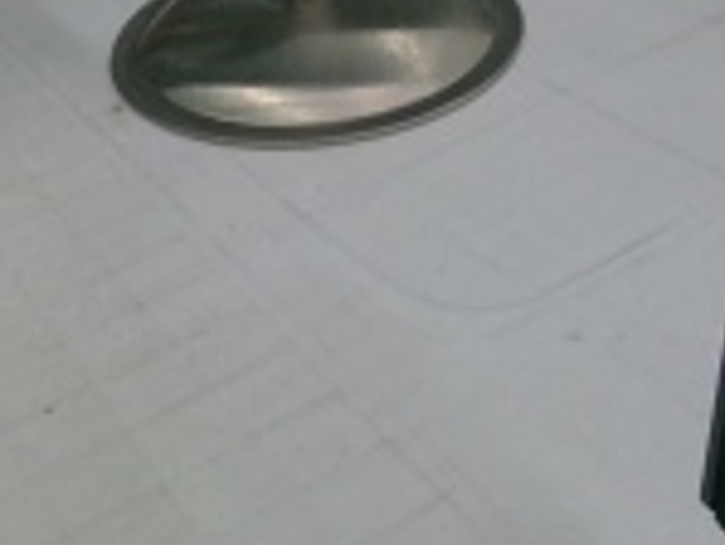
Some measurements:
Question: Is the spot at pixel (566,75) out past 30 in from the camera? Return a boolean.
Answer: false

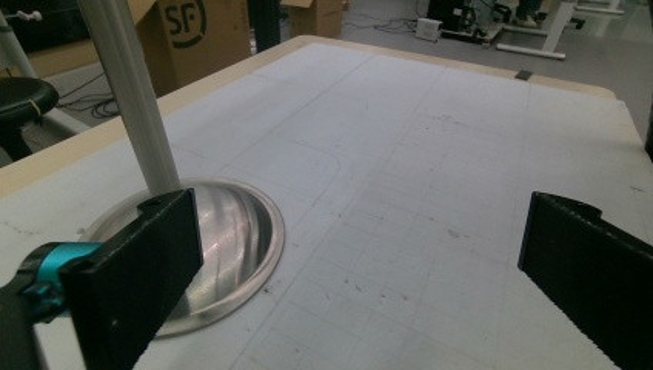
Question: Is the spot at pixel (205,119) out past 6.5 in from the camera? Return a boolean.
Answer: true

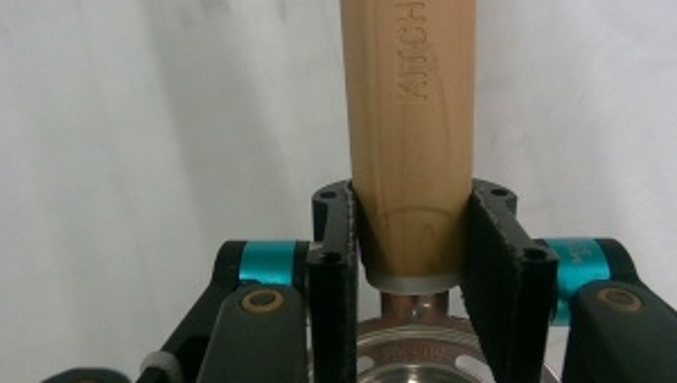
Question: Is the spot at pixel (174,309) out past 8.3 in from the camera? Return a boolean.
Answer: false

